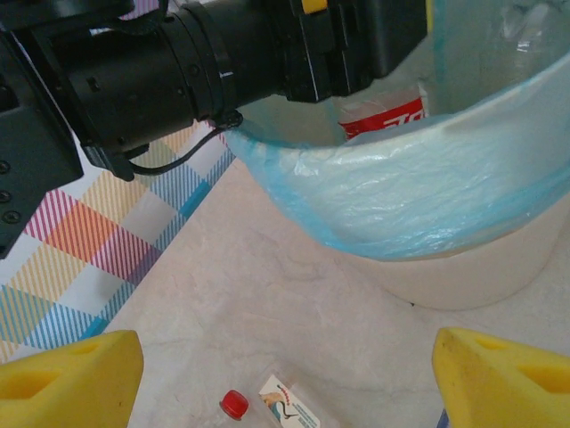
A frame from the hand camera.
### How far is it from the white label @ <289, 406> over to the point at <299, 45>, in centimetres?
33.1 cm

### How far is it from the point at <358, 317> over to the point at <462, 300>, in centimetres?
12.8 cm

### How far is it from the point at <137, 264> over to the point at <270, 327>, in centimetres?
37.0 cm

### How far is it from the point at <455, 188> over to the point at <345, 259>, in centimetres?
31.3 cm

### Camera distance of the point at <462, 300>, in centimetres?
33.9 cm

### Need to know if the point at <270, 327> is further from the camera than the white label @ <289, 406>.
Yes

### Determine whether the point at <299, 45> is located at a distance greater than 8 cm from the camera.
Yes

